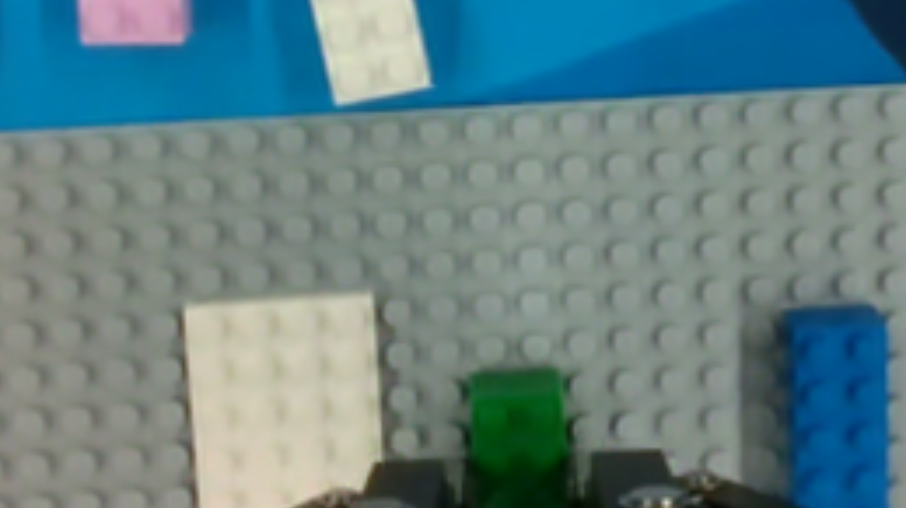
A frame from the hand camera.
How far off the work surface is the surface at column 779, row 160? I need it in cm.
Approx. 0.0 cm.
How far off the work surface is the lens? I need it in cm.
Approx. 26.3 cm.
